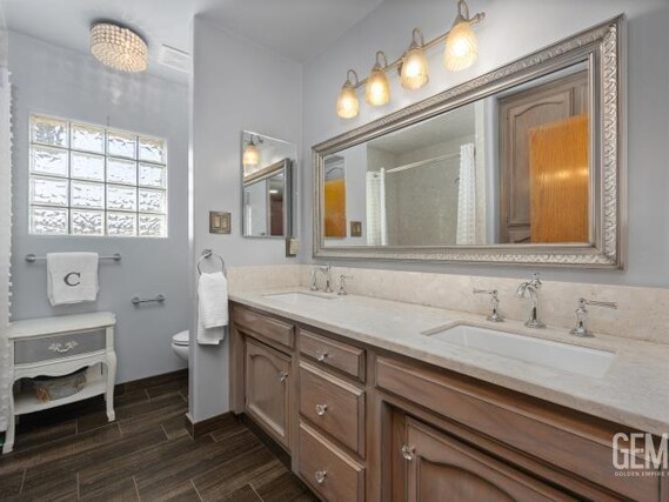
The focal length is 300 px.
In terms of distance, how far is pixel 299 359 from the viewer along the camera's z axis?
4.41ft

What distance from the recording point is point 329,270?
6.70ft

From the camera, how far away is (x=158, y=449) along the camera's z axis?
1649mm

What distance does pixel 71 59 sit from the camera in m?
2.12

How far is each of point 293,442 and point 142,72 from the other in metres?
2.83

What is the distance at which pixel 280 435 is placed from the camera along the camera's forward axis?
1496 mm

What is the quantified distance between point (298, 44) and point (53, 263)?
220 cm

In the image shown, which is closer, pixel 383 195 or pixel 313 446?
pixel 313 446

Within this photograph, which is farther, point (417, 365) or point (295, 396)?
point (295, 396)

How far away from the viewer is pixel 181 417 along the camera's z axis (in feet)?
6.45

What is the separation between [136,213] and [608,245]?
113 inches

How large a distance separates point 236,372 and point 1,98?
6.75ft

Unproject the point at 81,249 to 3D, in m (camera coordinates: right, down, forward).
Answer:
(-1.82, -0.01, 2.13)

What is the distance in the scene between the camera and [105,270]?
7.26 feet

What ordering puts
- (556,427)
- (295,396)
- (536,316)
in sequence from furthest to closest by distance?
(295,396), (536,316), (556,427)

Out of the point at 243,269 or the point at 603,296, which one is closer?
the point at 603,296

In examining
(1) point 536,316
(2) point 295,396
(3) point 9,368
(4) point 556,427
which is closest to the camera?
(4) point 556,427

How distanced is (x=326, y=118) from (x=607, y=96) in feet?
4.89

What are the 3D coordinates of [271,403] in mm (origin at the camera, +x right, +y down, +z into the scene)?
(-337, 805, 1580)

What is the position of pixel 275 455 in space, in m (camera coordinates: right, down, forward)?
(-0.32, 1.10, 1.61)

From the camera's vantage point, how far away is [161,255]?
246 centimetres

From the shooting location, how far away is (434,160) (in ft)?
4.89

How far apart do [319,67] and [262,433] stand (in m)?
2.39
